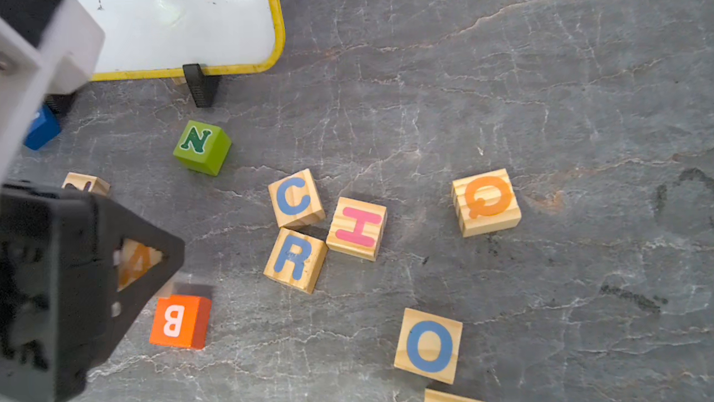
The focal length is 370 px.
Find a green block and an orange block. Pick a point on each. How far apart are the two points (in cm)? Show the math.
Green block: at (201, 151), depth ≈ 26.4 cm
Orange block: at (182, 313), depth ≈ 23.1 cm
Offset in the image plane ≈ 10.0 cm
Depth offset = 26.4 - 23.1 = 3.3 cm
Straight-line distance = √(offset in the image plane² + depth offset²) = √(10.0² + 3.3²) = 10.5 cm
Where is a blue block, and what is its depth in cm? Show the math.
Position in the image: (45, 127)
Edges: (33, 149), (53, 114)
Size in pixels = √((53 - 33)² + (149 - 114)²) = 40 px
Actual size ≈ 3.5 cm
Distance = focal length · actual size / size in pixels = 370 · 3.5 / 40 = 32.4 cm
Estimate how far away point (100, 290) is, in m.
0.123
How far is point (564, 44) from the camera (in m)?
0.245
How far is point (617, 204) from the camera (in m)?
0.207
